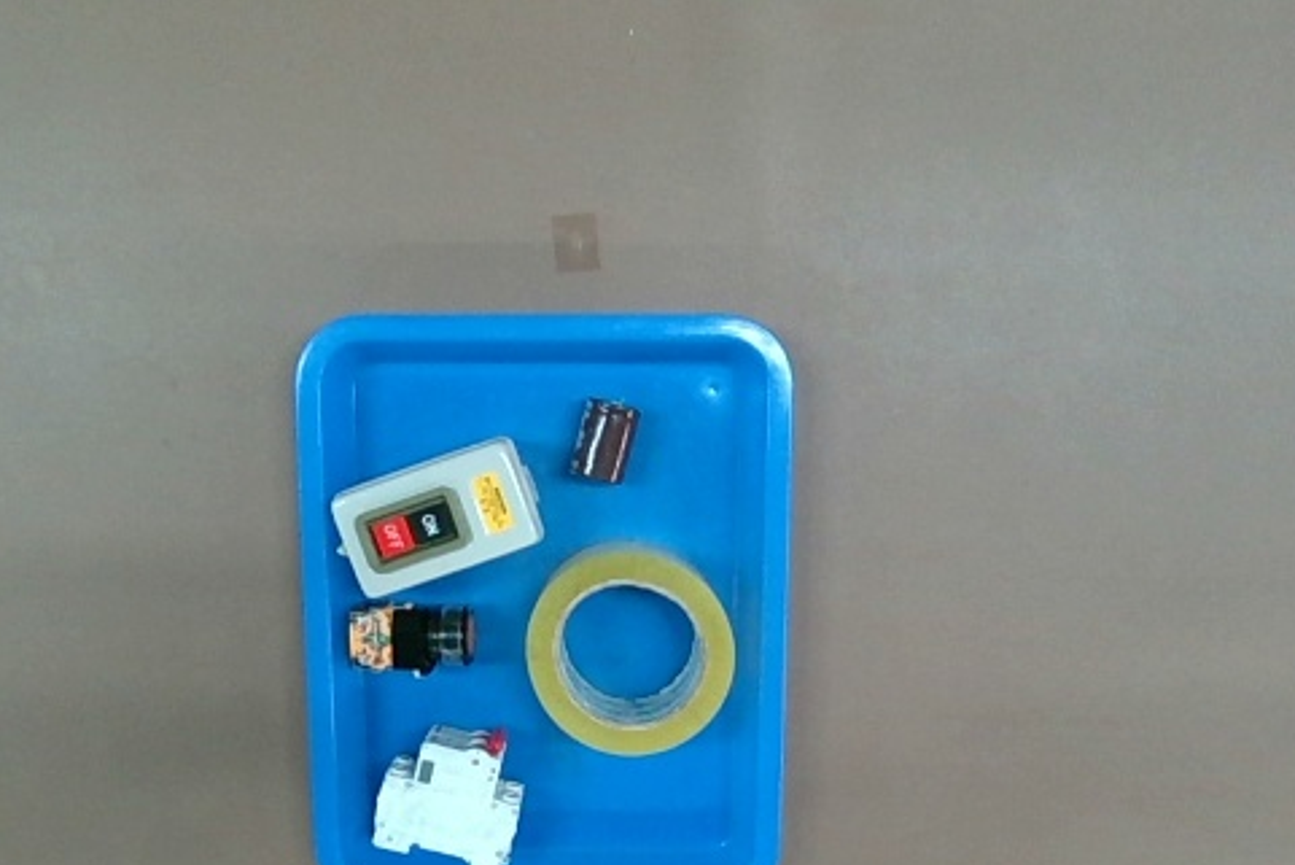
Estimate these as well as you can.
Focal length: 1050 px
Claim one: the blue tray at (674, 828) is longer than the tape. Claim two: the blue tray at (674, 828) is shorter than the tape. Which one can be rejected, claim two or claim one?

claim two

Which of the blue tray at (674, 828) or the tape would throw a shadow covering less area if both stood equally far from a single light?

the tape

